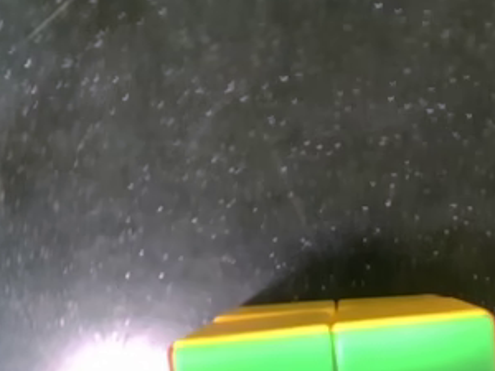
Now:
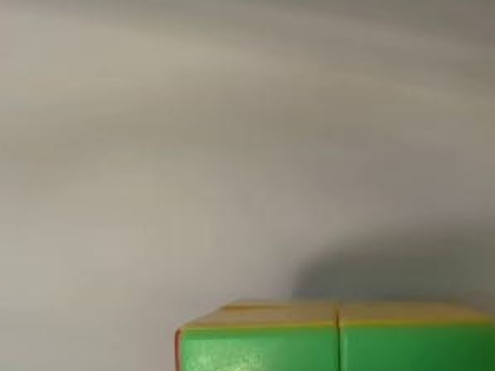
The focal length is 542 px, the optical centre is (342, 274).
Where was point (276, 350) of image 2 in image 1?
moved
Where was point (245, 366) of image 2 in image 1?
moved
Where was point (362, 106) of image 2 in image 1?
out of view
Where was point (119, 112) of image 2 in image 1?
out of view
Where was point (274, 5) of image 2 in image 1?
out of view
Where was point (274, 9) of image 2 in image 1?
out of view
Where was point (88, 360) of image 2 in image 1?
out of view
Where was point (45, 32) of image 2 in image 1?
out of view
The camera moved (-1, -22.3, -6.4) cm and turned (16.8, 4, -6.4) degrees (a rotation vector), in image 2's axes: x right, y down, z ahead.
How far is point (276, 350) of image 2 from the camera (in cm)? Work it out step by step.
Same point in image 1: it moved, so can't triangulate
Depth by eye ≈ 8.3 cm
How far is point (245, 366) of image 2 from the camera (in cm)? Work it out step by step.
Same point in image 1: it moved, so can't triangulate
Depth by eye ≈ 8.4 cm
